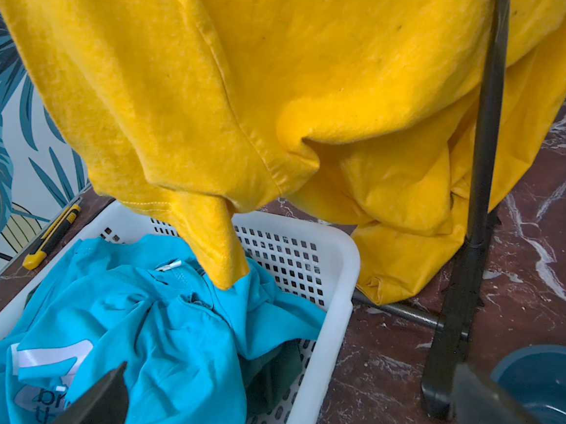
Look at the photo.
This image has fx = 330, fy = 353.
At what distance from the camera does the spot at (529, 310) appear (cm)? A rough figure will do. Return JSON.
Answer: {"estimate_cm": 31}
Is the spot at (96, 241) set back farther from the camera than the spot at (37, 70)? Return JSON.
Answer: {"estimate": true}
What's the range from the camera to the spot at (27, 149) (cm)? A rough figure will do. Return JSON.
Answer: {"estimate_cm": 70}
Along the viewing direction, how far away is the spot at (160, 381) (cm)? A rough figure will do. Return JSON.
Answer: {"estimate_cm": 24}
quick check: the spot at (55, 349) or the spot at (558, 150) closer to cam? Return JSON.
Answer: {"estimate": "spot at (55, 349)"}
